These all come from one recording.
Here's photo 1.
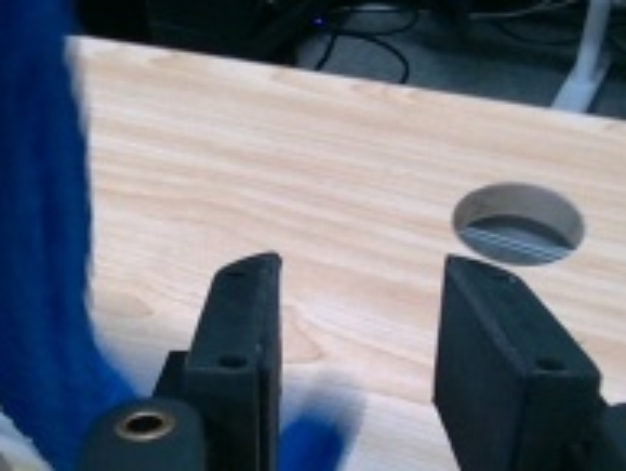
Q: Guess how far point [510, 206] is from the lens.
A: 11.3 inches
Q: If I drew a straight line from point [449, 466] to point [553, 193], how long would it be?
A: 5.3 inches
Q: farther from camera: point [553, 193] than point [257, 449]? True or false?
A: True
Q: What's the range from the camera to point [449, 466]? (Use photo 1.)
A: 7.9 inches
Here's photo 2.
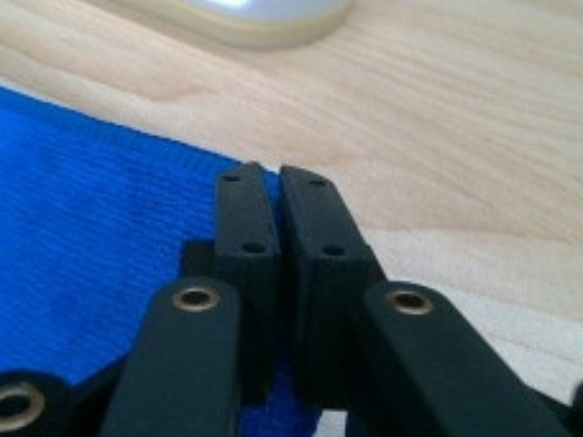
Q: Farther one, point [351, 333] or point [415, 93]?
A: Point [415, 93]
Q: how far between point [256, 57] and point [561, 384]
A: 5.0 inches
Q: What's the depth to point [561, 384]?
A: 5.2 inches
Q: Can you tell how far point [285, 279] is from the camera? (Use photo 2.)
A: 3.6 inches
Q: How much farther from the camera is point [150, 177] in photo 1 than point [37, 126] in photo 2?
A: 6.7 inches
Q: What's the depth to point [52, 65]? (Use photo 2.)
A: 6.9 inches
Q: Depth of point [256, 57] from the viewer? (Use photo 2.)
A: 7.3 inches
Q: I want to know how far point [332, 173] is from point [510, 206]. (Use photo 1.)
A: 3.0 inches
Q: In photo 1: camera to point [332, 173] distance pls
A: 12.3 inches
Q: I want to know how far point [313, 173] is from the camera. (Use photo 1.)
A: 12.3 inches
